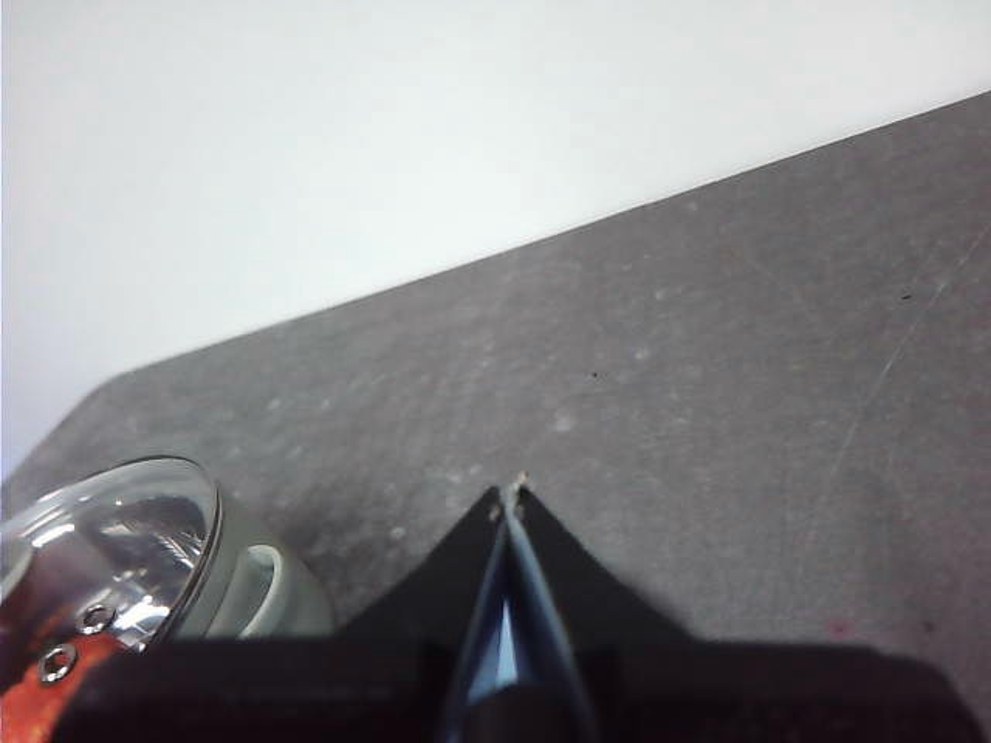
Query: For alignment with the lid at (104,556), what lateral step should the arm take? [inches] Reply in plain English.
Result: Roughly 10.0 inches left for the lid at (104,556).
Query: How far to go forward till I'm level with the lid at (104,556)? [inches] Reply in plain English.
Result: Estimated 10.0 inches.
Query: Relative to the claw's center line in the wrist camera, how far up or down is the lid at (104,556)? [inches] Reply in plain English.
Result: 7.8 inches down in the tool frame.
